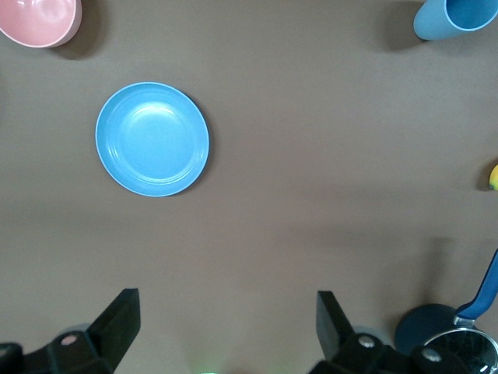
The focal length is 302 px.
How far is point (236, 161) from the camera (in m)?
0.552
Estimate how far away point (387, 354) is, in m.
0.101
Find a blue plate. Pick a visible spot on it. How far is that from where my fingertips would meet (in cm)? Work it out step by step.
Where the fingertips would meet: at (231, 297), depth ≈ 16.4 cm
Blue plate: at (153, 139), depth ≈ 53.8 cm
Forward = object depth - fingertip depth = 53.8 - 16.4 = 37.4 cm
Right of the fingertips ≈ -16.3 cm
Down from the fingertips ≈ -14.6 cm
Straight-line distance = sqrt(forward^2 + right^2 + down^2) = sqrt(37.4^2 + (-16.3)^2 + (-14.6)^2) = 43.3 cm
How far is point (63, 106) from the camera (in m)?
0.530
